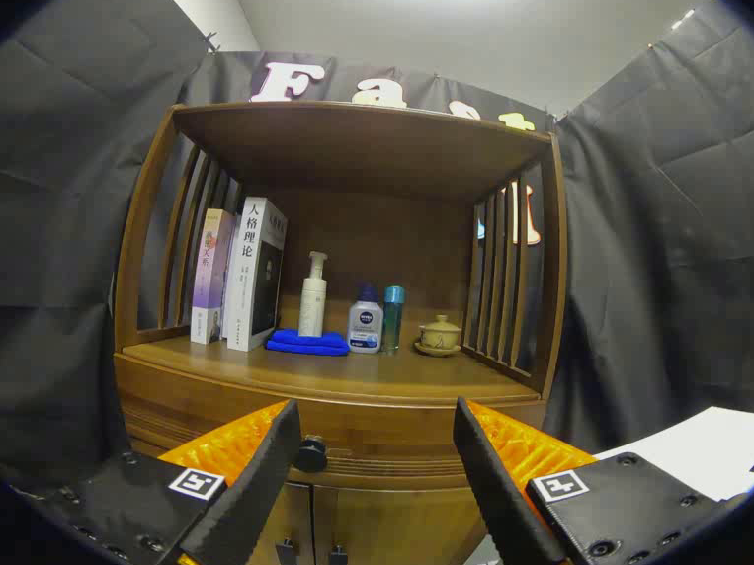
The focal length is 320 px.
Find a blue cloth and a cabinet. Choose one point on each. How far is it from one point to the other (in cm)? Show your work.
Blue cloth: pixel (307, 342), depth ≈ 50.6 cm
Cabinet: pixel (339, 461), depth ≈ 30.0 cm
Offset in the image plane ≈ 13.6 cm
Depth offset = 50.6 - 30.0 = 20.6 cm
Total distance = sqrt(offset in the image plane^2 + depth offset^2) = sqrt(13.6^2 + 20.6^2) = 24.7 cm
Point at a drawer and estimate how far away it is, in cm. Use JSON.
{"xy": [378, 422], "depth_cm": 31.0}
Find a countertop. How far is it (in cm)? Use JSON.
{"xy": [339, 377], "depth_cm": 38.2}
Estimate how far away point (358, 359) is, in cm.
50.8
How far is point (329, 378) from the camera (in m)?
0.374
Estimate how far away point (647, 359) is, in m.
0.765
